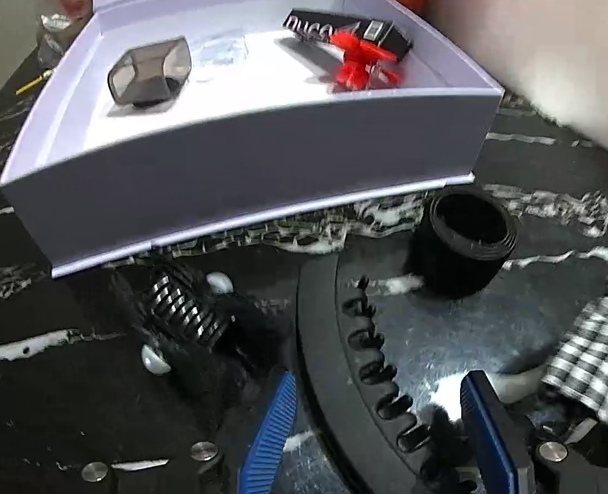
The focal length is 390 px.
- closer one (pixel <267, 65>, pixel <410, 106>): pixel <410, 106>
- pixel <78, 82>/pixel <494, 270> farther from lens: pixel <78, 82>
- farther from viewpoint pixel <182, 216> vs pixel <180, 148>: pixel <182, 216>
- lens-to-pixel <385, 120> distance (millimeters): 151
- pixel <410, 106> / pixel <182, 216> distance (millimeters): 107
